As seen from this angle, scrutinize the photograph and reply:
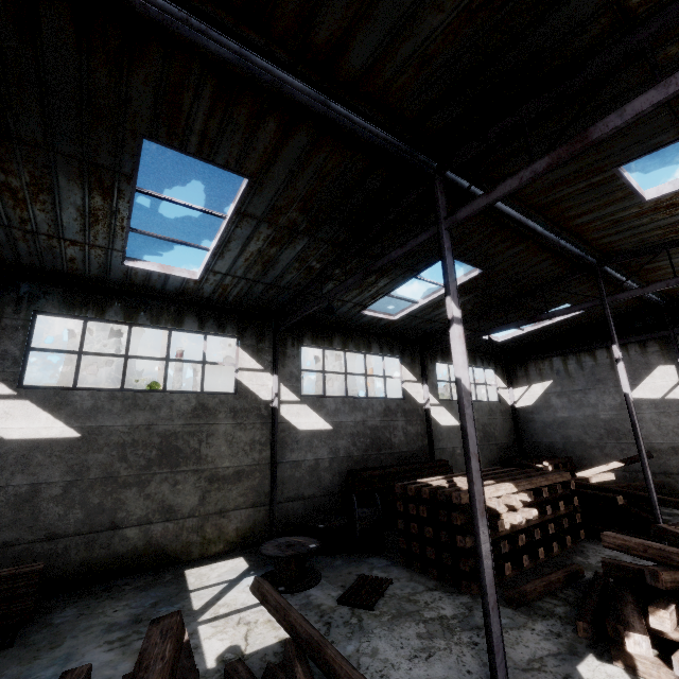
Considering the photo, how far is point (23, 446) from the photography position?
837 cm

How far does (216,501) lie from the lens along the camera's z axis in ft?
34.5

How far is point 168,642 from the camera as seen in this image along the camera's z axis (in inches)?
109

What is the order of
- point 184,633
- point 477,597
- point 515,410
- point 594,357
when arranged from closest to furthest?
point 184,633 → point 477,597 → point 594,357 → point 515,410

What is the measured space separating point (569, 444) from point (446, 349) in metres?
8.26

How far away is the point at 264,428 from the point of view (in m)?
11.9

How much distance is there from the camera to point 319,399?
13422 millimetres

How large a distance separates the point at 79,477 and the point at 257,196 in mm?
8463

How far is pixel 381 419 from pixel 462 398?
31.5ft

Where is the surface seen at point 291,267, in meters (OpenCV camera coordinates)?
(-1.44, -2.13, 10.11)

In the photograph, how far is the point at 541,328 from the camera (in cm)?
1762

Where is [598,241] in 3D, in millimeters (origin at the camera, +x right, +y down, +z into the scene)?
(7659, -2897, 10023)

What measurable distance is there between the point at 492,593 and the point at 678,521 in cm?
1239

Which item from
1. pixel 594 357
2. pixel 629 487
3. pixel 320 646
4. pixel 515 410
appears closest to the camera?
pixel 320 646

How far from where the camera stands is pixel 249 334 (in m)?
12.4

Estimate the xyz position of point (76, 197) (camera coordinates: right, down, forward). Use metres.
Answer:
(-5.37, -2.90, 6.94)

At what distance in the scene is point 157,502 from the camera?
31.7ft

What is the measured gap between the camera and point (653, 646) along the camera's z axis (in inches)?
216

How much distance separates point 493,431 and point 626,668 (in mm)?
15120

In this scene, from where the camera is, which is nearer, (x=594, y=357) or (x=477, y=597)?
(x=477, y=597)

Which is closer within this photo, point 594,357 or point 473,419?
point 473,419

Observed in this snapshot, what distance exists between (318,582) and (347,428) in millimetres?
6167

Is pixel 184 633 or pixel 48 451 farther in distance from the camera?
pixel 48 451
